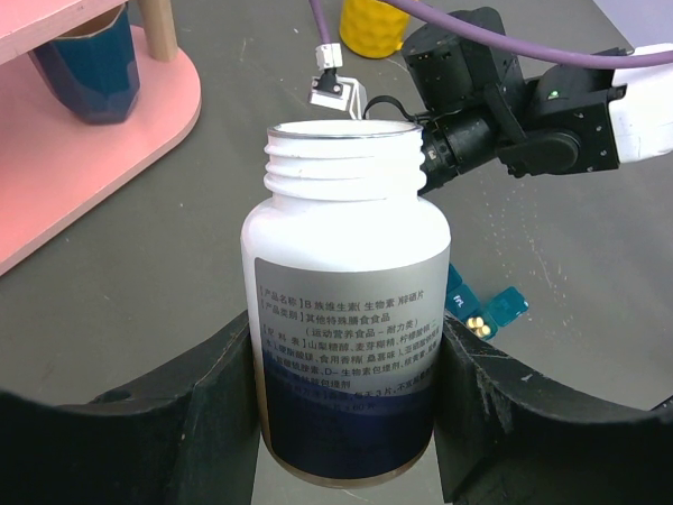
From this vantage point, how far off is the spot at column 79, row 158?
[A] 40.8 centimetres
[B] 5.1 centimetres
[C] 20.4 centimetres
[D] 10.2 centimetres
[A]

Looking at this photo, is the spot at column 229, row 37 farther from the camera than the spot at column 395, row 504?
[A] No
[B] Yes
[B]

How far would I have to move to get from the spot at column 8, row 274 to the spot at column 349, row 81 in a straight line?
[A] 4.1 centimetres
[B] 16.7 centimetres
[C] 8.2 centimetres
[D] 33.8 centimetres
[D]

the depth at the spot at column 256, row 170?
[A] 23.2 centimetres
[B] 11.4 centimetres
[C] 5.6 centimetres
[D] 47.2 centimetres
[D]

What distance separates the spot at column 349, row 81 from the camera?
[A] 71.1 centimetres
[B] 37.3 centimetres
[B]

